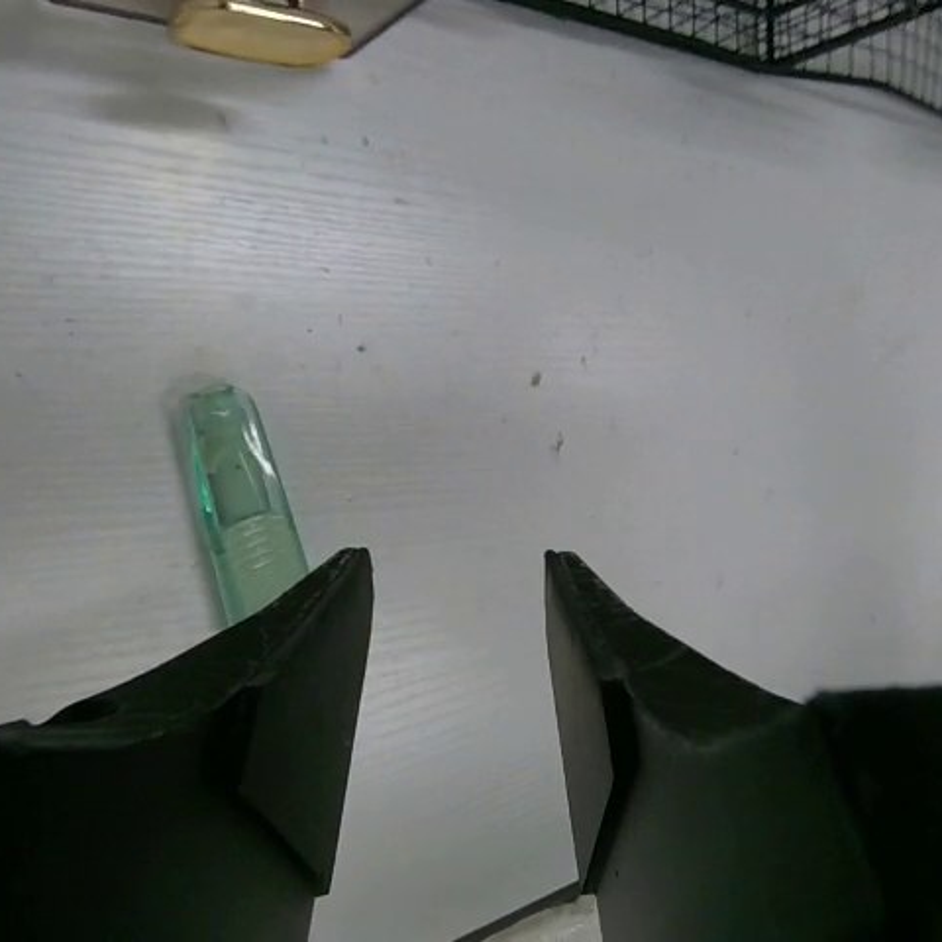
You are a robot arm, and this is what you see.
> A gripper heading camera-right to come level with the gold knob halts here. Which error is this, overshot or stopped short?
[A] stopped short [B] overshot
B
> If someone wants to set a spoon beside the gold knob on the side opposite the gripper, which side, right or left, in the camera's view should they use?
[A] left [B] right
A
